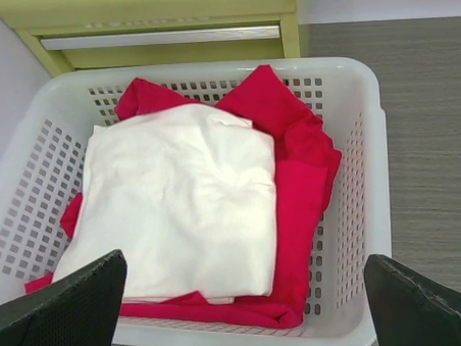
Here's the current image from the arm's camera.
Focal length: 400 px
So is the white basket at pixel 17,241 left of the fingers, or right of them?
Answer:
left
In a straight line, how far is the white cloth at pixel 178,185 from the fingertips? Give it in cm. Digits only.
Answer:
24.2
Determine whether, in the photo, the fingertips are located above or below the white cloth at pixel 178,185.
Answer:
below
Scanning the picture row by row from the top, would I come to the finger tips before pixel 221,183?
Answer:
no
